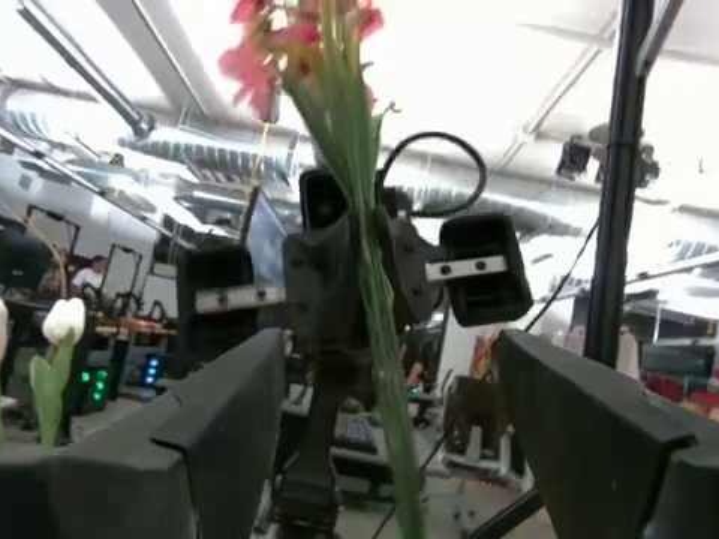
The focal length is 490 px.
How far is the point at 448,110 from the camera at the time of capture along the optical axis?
381.9cm

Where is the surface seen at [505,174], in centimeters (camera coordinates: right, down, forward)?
(134.7, -87.9, 450.8)

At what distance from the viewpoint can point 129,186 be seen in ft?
17.295

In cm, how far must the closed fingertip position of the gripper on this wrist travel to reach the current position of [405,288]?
11.8

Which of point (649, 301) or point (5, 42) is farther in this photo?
point (649, 301)

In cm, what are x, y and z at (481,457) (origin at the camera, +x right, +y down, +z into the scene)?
(100.7, 155.3, 399.6)

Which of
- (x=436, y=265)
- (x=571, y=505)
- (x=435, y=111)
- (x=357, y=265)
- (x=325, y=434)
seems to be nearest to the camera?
(x=571, y=505)

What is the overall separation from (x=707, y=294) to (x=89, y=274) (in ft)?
21.384

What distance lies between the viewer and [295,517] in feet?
2.032

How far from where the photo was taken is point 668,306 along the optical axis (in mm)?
5207

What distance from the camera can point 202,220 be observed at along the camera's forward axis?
5382mm

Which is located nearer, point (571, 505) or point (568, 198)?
point (571, 505)

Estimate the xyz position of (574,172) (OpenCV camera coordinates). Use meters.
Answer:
(1.711, -0.770, 3.886)

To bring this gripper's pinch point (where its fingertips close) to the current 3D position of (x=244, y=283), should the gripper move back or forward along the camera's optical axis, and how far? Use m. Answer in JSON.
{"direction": "forward", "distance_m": 0.159}

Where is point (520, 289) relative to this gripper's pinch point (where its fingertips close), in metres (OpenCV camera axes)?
(0.079, -0.009, 0.155)

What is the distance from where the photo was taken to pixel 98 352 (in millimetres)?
4938

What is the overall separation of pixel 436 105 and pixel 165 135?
8.640 feet

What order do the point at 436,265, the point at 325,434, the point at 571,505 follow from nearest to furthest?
the point at 571,505 → the point at 436,265 → the point at 325,434

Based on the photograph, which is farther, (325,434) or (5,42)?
(5,42)

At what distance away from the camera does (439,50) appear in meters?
3.201

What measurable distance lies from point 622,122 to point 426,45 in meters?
2.743

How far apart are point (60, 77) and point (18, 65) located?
35.8 cm

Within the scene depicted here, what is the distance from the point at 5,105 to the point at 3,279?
179.3 cm

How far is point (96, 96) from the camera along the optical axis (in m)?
4.228

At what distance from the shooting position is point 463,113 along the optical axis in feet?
12.578

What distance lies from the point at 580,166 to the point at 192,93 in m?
3.376

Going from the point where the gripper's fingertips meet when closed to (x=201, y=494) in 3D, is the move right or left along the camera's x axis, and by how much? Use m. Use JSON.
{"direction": "left", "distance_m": 0.028}
